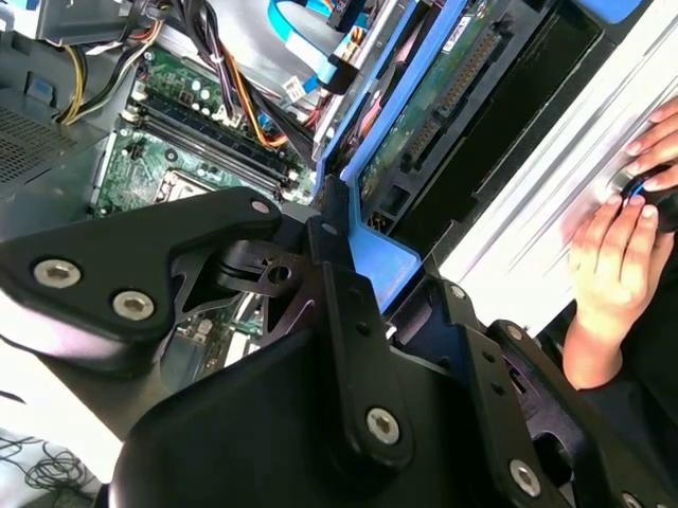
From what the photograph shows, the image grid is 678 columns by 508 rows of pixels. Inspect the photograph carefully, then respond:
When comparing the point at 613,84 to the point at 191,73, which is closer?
the point at 191,73

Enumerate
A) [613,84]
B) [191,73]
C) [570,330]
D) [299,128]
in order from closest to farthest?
[299,128]
[191,73]
[613,84]
[570,330]

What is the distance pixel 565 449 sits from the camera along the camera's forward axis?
0.302 feet

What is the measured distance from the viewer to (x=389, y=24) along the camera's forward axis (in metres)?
0.212

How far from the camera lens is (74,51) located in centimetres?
31.1

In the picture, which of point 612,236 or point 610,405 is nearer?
point 612,236

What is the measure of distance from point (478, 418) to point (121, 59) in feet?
1.255

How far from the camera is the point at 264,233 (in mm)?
103

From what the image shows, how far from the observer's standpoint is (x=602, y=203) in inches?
17.06

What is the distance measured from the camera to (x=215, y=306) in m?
0.104

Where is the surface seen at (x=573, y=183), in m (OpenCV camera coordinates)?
(0.240, -0.069, 0.422)

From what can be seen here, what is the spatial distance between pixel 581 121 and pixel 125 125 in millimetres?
419

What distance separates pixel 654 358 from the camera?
1.887 ft

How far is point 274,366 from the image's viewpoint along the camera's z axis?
0.073 metres

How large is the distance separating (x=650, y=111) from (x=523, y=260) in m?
0.183

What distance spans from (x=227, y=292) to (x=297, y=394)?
0.042 metres

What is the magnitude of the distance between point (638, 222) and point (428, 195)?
357mm

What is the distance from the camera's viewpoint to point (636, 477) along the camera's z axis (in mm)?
82

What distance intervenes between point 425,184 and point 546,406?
0.072 m

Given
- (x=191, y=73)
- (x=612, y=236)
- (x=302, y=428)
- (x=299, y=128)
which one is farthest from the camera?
(x=612, y=236)

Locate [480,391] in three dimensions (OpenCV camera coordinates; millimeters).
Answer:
(28, 27, 82)

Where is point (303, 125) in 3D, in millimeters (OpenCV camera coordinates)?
(-26, -97, 322)

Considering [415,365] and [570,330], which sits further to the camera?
[570,330]
